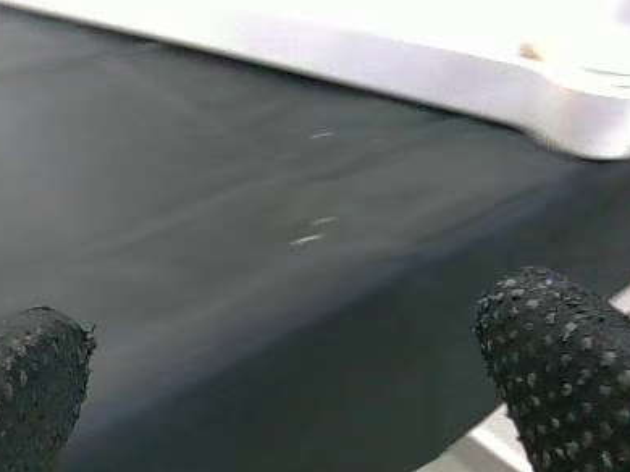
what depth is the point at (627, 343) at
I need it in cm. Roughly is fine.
around 8 cm
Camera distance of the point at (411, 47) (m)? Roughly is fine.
around 0.34 m
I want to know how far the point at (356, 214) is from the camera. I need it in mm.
around 247 mm
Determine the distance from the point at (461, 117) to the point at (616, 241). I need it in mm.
around 97 mm
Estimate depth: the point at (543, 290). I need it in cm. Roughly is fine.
around 9 cm
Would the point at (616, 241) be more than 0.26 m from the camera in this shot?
yep
